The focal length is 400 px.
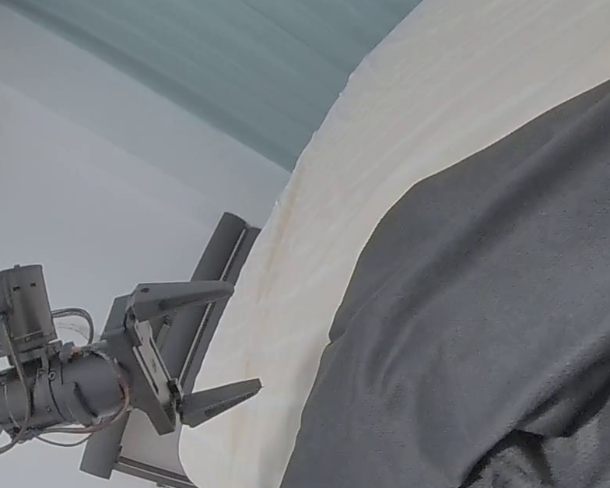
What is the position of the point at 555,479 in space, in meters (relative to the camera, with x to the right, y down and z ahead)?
(0.075, 0.075, 0.096)

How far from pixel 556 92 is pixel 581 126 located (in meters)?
0.116

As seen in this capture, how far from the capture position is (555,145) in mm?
155

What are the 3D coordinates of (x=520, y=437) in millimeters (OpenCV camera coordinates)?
(73, 67, 116)

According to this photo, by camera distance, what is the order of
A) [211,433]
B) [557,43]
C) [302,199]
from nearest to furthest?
1. [557,43]
2. [211,433]
3. [302,199]

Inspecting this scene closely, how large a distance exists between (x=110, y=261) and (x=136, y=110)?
34.96 inches

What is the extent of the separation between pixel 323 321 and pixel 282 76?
79.79 inches

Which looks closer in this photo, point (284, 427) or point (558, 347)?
point (558, 347)

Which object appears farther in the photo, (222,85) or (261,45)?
(222,85)

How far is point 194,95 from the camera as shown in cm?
255.3

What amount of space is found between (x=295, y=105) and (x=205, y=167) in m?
0.690

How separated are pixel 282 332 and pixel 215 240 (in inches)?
82.46

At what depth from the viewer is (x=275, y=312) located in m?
0.596

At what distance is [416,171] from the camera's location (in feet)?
1.257

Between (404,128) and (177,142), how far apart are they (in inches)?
92.35

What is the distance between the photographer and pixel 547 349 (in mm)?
111

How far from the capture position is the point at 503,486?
0.112m

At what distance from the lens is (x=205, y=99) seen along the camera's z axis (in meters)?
2.538

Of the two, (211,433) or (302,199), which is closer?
(211,433)

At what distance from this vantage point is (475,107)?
1.140ft

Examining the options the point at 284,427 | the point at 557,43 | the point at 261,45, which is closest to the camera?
the point at 557,43

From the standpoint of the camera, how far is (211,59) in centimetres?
227.6

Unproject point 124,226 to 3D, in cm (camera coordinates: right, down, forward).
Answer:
(-105.7, -12.9, 248.2)
